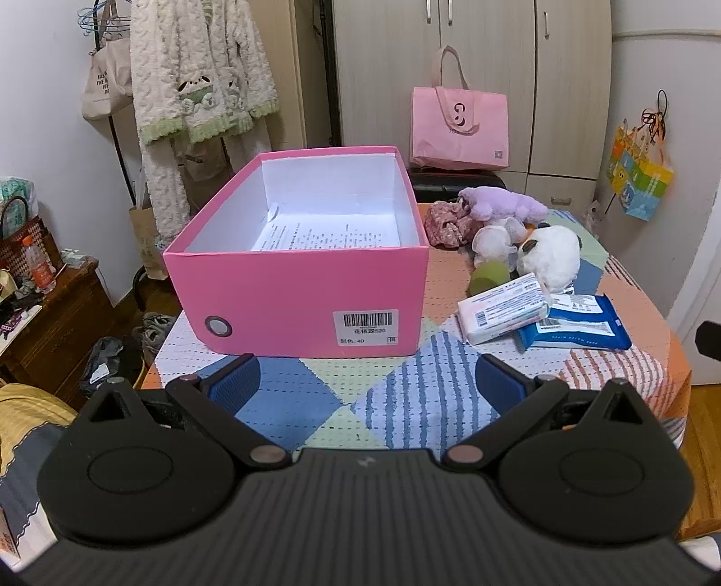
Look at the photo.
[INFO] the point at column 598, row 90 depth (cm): 87.9
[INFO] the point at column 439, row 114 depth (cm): 94.9
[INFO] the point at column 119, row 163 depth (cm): 111.1
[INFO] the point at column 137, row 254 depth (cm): 130.3
